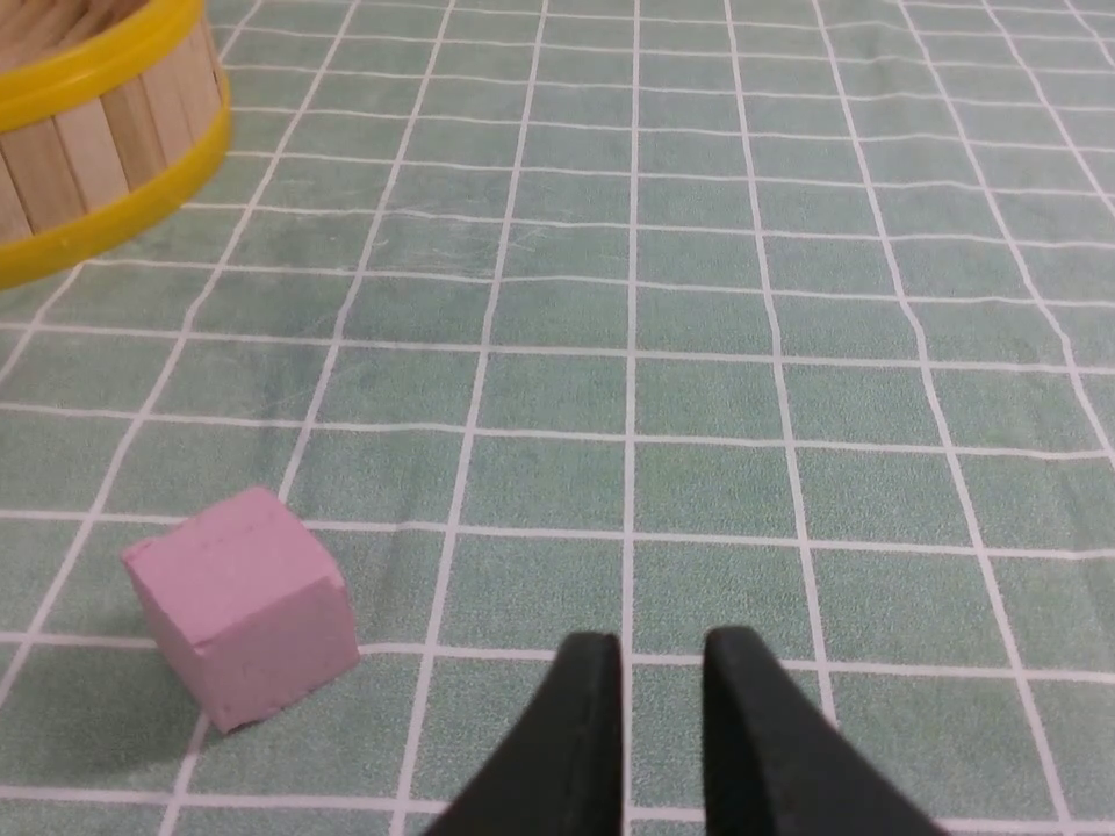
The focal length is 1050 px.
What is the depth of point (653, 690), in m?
0.25
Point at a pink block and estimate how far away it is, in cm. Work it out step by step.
Pixel: (243, 606)
Endpoints: (201, 512), (295, 701)
Span in the image = √((295 - 201)² + (701 - 512)²) = 211 px
Actual span ≈ 4.8 cm
Depth = focal length · actual span / span in the image = 1050 · 4.8 / 211 = 23.9 cm
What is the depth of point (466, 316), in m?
0.36
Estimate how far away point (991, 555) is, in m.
0.29
